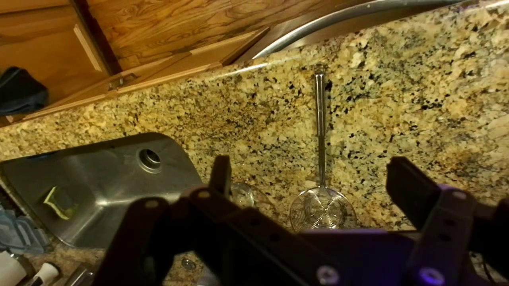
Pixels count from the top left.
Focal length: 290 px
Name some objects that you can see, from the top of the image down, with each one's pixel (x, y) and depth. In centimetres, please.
1. wooden cabinet: [52, 43], 137.7 cm
2. wooden cabinet: [222, 53], 95.2 cm
3. black cloth: [20, 93], 115.6 cm
4. stainless steel sink: [82, 195], 119.3 cm
5. metal strainer skimmer: [322, 206], 66.2 cm
6. white bottle: [14, 268], 118.9 cm

